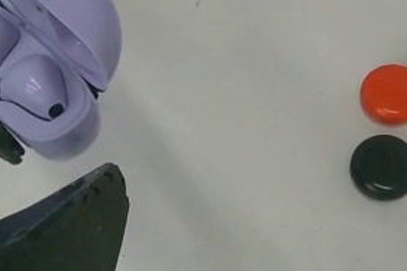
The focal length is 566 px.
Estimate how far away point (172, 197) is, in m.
0.422
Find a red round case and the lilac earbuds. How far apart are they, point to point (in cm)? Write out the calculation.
Red round case: at (393, 93), depth ≈ 42.5 cm
Lilac earbuds: at (12, 68), depth ≈ 13.8 cm
Gap across the image ≈ 15.0 cm
Depth gap = 42.5 - 13.8 = 28.7 cm
Straight-line distance = √(gap across the image² + depth gap²) = √(15.0² + 28.7²) = 32.4 cm
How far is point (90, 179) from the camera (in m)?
0.128
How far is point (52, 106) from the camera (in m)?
0.136
